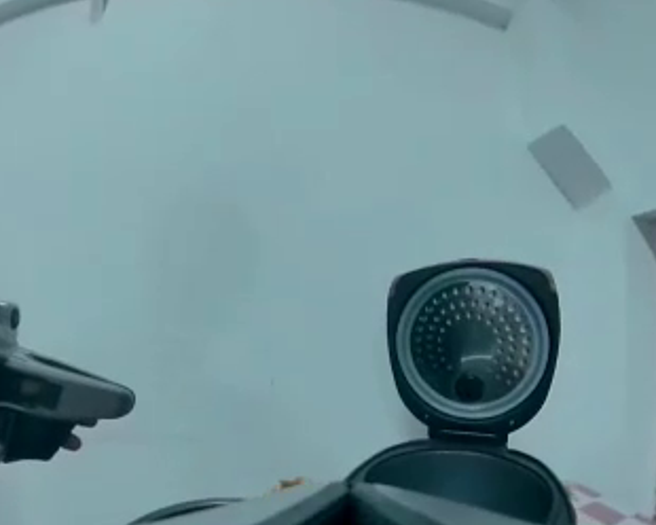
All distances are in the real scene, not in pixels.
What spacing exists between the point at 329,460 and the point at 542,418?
576mm

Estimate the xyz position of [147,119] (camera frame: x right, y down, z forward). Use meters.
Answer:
(-0.422, -0.348, 0.705)

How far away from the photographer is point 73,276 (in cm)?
61.5

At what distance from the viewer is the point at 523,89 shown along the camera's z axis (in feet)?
2.802

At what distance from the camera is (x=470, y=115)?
0.815 m

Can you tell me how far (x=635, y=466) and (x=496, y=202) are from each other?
823mm

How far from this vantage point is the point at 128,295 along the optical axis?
62.3 centimetres

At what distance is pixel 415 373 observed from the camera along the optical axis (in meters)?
0.481

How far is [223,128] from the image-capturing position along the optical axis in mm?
721

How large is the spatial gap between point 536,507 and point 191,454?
0.635 metres

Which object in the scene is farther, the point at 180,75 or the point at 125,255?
the point at 180,75

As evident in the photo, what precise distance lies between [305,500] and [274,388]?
1.897ft

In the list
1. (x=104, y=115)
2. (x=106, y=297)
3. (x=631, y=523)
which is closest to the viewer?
(x=631, y=523)

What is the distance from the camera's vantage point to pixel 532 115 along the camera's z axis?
0.808 m

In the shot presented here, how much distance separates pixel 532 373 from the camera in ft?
1.286

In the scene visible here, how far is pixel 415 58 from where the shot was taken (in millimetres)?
832

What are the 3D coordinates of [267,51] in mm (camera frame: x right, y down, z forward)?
(-157, -541, 777)

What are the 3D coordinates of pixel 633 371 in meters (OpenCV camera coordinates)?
(0.772, 0.236, 0.568)

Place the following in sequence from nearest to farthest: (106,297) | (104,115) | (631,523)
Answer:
1. (631,523)
2. (106,297)
3. (104,115)

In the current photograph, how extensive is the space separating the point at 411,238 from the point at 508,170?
1.198 feet

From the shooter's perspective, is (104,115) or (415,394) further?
(104,115)

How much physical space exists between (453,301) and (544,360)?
0.534ft

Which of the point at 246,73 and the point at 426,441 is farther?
the point at 246,73
